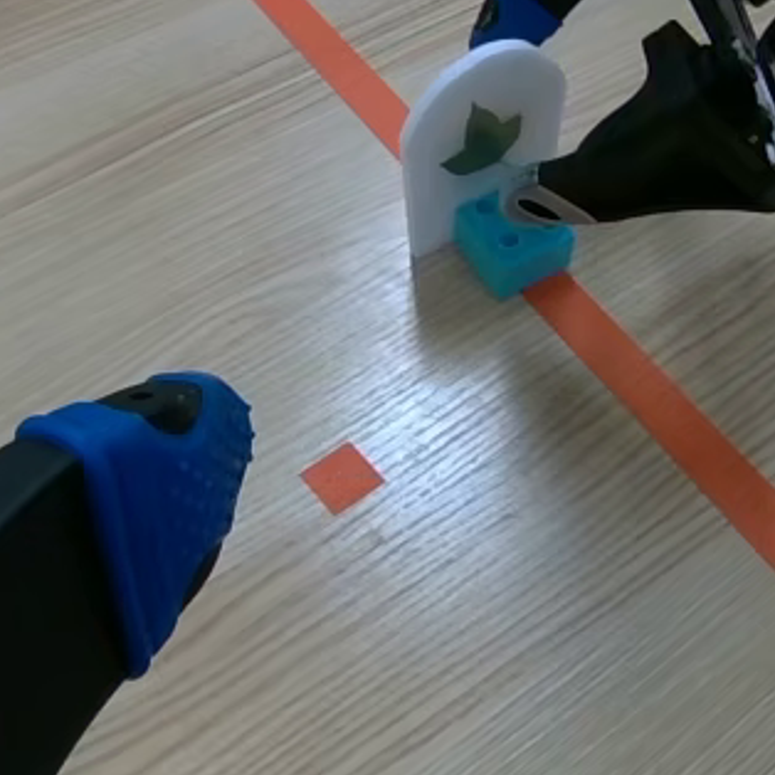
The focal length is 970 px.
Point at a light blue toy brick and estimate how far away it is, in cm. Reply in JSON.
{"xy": [509, 255], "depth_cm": 33.9}
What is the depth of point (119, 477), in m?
0.094
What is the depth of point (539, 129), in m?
0.337
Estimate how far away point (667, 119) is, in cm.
24.1
